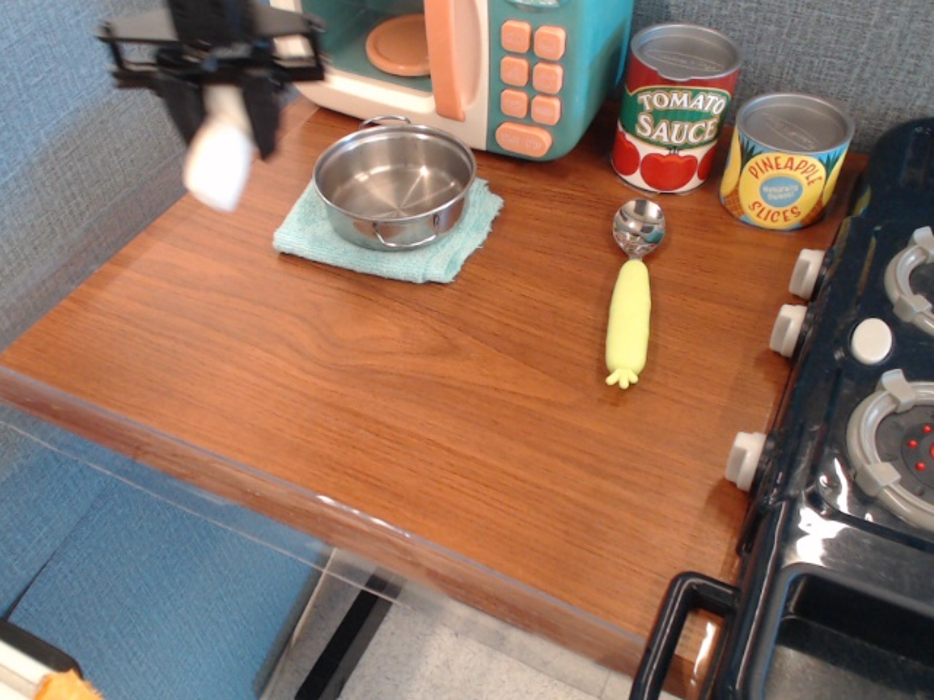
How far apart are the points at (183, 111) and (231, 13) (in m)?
0.057
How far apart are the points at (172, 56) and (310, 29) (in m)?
0.065
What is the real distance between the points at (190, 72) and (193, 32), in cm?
2.6
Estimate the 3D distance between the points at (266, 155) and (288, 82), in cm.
4.1
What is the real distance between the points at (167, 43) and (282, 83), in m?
0.054
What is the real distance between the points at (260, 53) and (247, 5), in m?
0.027
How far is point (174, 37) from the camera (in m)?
0.400
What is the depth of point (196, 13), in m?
0.388
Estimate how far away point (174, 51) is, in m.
0.412
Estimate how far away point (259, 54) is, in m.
0.411
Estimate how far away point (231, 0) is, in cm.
38.7
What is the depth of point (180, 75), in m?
0.412
